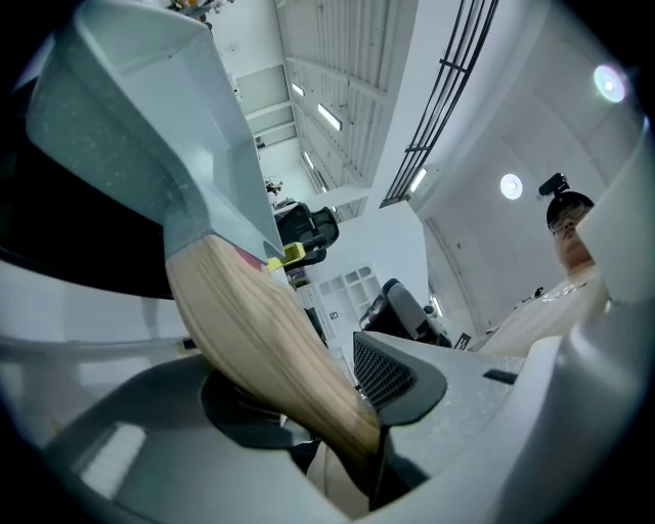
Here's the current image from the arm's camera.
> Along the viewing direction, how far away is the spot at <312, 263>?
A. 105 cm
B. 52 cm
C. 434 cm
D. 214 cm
A
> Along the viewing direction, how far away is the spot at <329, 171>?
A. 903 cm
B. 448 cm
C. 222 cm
B
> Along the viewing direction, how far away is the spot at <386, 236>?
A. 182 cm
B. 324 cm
B
